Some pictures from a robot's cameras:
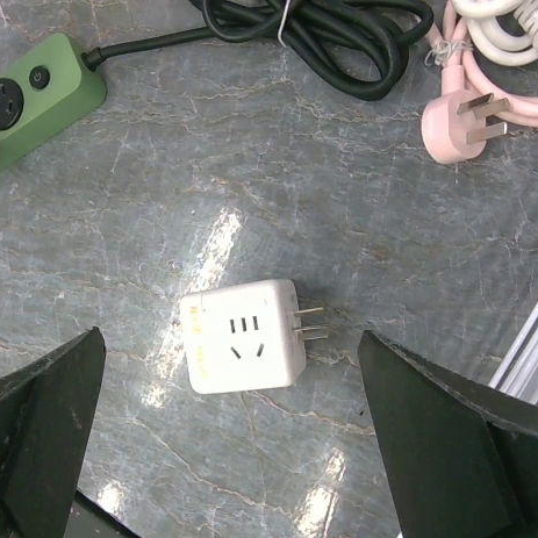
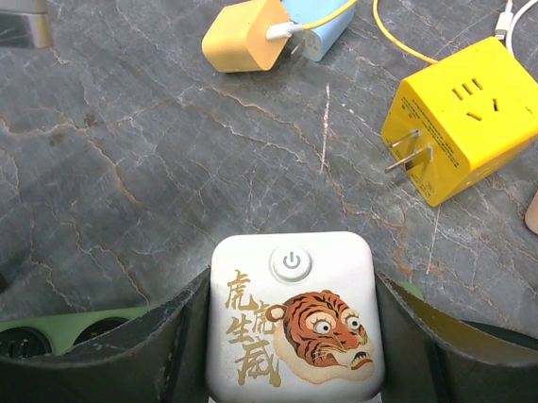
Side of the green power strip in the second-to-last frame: left.
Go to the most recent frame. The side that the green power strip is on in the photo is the left.
